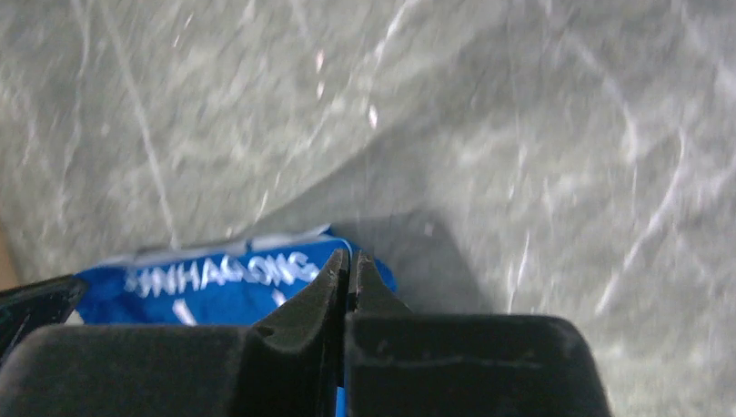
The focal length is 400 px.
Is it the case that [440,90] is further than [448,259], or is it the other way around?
[448,259]

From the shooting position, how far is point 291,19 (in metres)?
0.20

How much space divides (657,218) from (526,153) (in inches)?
2.62

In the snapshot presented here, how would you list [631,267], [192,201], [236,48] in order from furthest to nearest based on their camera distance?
1. [192,201]
2. [236,48]
3. [631,267]

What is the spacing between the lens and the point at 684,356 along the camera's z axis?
200 mm

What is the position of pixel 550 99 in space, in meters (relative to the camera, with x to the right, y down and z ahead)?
(0.082, -0.049, 0.176)

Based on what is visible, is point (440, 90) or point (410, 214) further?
point (410, 214)

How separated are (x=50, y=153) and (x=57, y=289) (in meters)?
0.10

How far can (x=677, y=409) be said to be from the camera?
21.1 centimetres

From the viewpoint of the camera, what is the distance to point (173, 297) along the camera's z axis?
286 millimetres

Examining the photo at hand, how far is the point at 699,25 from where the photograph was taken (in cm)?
15.1

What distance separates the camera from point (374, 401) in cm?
3.1

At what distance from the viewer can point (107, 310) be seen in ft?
1.01

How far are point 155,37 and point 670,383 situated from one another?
1.127ft

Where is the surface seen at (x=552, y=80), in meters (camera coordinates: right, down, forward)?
(0.082, -0.056, 0.173)

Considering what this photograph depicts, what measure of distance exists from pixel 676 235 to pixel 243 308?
0.814 feet

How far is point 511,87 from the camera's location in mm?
179

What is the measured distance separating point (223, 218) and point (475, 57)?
0.18 m

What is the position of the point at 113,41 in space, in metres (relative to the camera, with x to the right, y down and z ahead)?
(-0.153, -0.100, 0.236)

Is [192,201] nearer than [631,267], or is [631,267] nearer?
[631,267]

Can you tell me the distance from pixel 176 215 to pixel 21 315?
116mm

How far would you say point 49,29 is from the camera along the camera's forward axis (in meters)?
0.25

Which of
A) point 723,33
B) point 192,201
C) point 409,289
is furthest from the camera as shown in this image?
point 192,201
